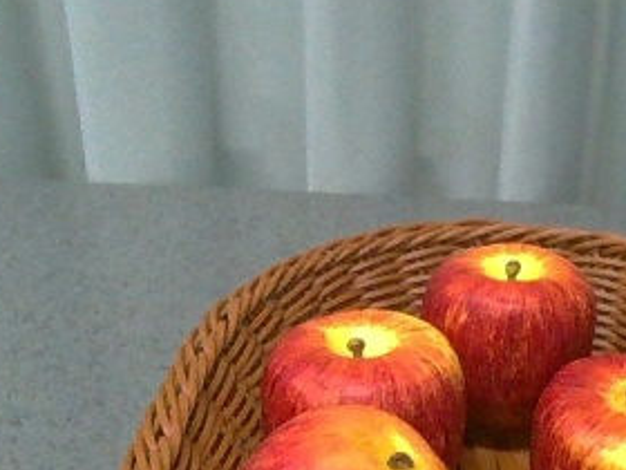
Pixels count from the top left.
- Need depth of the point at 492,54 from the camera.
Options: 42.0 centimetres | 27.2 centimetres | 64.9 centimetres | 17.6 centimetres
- 64.9 centimetres
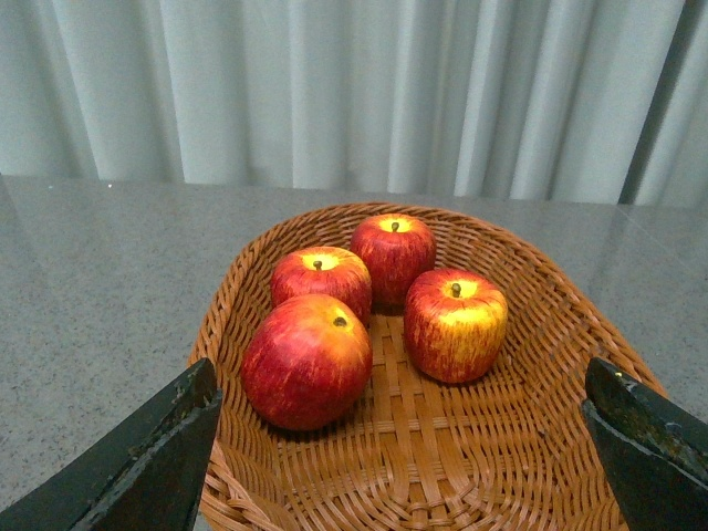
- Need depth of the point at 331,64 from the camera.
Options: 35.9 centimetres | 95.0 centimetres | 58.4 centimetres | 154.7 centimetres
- 58.4 centimetres
